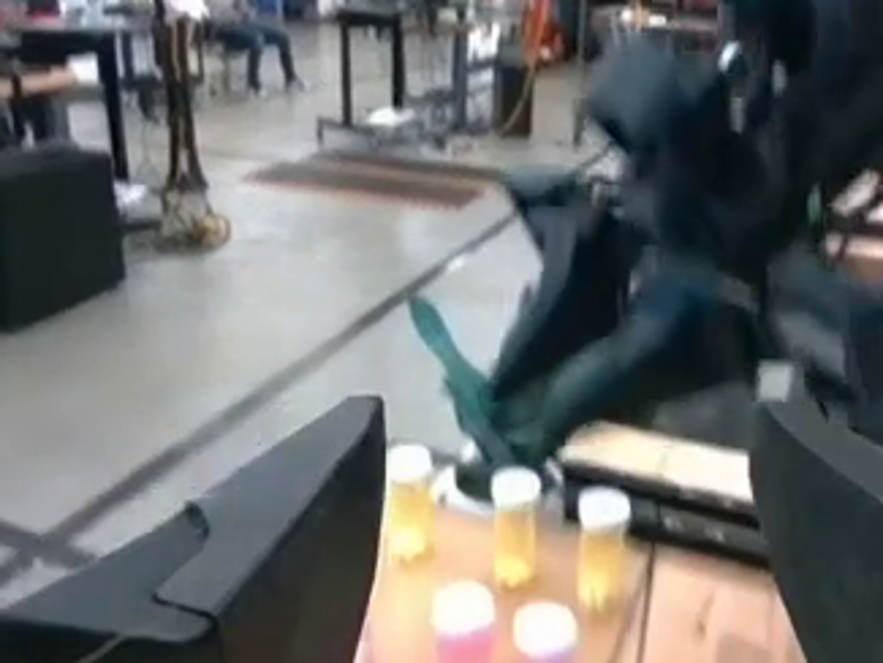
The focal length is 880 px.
the pink bottle @ (465, 599) side relative to gripper (left/right): left
depth to the white cap @ (544, 623) (inches): 15.6
